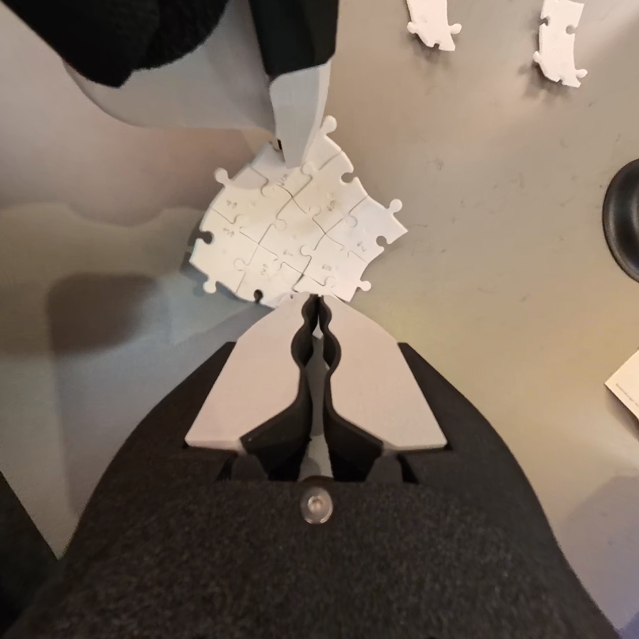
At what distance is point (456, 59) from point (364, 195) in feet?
0.416

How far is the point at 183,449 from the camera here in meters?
0.062

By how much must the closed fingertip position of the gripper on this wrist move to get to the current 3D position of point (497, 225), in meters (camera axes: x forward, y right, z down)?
(0.027, 0.114, -0.049)

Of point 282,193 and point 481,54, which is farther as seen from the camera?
point 481,54

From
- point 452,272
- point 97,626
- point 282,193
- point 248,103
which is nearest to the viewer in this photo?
point 97,626

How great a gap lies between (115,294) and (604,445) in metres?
0.312

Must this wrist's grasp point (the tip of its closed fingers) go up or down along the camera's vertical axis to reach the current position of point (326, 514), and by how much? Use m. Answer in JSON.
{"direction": "down", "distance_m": 0.047}

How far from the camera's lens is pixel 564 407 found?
17.5 cm

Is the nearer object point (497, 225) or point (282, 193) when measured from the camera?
point (282, 193)

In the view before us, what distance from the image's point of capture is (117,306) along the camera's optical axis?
5.27 inches

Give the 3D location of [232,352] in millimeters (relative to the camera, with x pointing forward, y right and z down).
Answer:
(89, -29, 11)

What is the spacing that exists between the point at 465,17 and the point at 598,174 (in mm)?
135

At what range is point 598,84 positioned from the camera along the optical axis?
0.605ft

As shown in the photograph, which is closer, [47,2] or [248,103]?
[47,2]

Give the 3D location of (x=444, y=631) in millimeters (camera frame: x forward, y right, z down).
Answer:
(37, 17, 43)

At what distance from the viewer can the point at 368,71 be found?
0.518 ft

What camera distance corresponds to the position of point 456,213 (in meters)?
0.166

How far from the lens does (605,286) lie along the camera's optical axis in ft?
0.598

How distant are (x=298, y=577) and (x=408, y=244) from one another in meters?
0.157

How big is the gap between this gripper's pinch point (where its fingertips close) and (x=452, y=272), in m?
0.087

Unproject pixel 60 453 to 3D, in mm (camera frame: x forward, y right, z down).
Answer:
(128, -124, 64)

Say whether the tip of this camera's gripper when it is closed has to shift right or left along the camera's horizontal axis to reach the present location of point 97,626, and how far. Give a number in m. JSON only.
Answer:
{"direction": "left", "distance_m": 0.030}

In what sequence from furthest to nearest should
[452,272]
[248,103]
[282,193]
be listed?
[452,272] > [282,193] > [248,103]

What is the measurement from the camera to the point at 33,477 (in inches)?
4.96

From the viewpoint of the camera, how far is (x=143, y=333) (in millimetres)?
136

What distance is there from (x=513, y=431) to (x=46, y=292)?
0.886 ft

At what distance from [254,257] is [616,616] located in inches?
12.84
